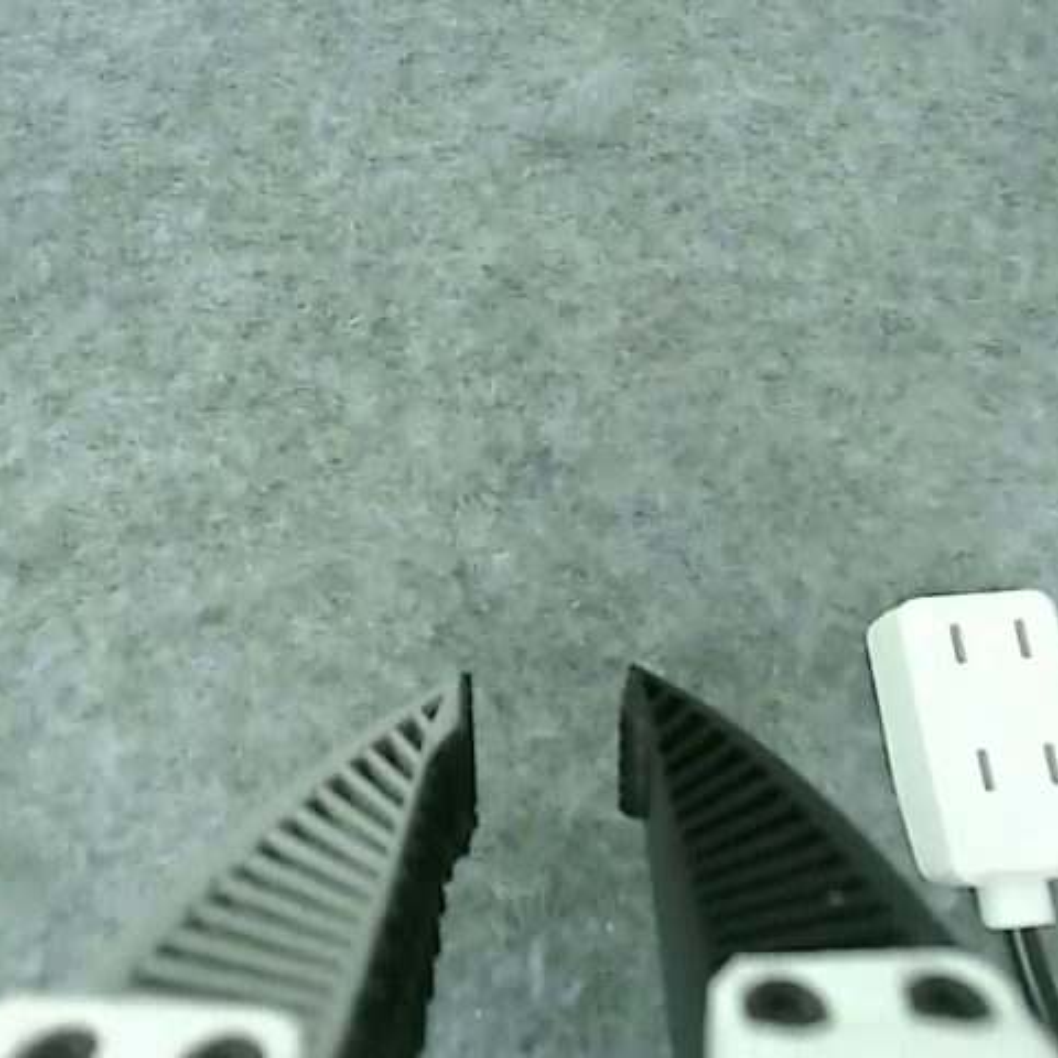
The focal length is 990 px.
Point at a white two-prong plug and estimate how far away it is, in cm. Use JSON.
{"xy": [973, 673], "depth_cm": 17.4}
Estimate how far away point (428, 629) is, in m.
0.193
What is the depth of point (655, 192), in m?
0.246
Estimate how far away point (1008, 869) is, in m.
0.164
